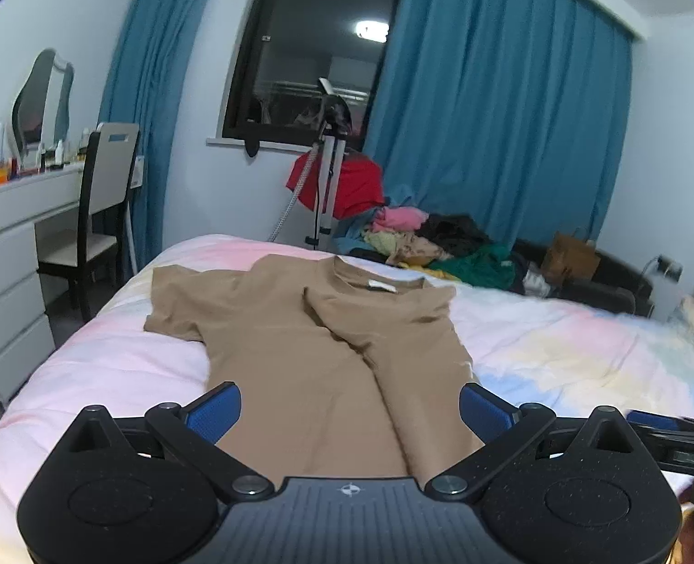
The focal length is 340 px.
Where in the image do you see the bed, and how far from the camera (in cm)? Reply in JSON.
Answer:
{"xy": [553, 345], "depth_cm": 59.4}

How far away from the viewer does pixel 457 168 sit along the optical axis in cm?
167.6

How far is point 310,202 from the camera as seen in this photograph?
4.742 ft

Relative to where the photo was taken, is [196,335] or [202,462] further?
[196,335]

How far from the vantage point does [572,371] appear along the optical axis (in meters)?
0.52

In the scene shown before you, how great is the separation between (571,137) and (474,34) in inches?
32.16

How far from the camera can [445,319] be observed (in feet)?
1.81

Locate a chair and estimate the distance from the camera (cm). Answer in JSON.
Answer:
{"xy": [102, 204], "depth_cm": 105.5}

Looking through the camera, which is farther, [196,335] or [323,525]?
[196,335]

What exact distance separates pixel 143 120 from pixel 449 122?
1625 millimetres

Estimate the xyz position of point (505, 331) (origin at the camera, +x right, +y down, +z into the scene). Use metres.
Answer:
(0.314, 0.095, 0.613)

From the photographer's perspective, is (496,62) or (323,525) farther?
(496,62)

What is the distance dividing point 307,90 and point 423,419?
71.45 inches

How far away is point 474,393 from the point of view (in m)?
0.12

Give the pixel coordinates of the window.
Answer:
(312, 62)

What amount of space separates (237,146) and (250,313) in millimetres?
1502

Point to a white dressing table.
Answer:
[15, 240]

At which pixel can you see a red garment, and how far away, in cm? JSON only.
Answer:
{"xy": [348, 186], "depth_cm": 138.8}

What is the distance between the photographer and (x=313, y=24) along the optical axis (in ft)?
4.93

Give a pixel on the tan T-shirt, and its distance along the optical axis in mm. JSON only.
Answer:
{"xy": [302, 350], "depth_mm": 393}

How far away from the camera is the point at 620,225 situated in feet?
5.07

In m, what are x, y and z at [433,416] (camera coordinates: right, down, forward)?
(0.095, 0.147, 0.343)

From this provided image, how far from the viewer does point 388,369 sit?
1.301 feet
